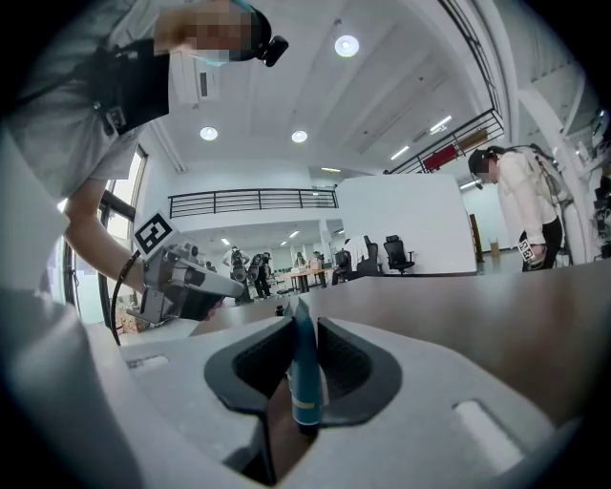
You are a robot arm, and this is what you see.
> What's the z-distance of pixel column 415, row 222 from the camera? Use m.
2.8
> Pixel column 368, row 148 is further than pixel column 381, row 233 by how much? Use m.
2.2
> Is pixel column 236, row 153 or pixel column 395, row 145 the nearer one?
pixel column 236, row 153
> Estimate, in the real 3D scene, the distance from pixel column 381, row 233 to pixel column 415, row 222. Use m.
1.0
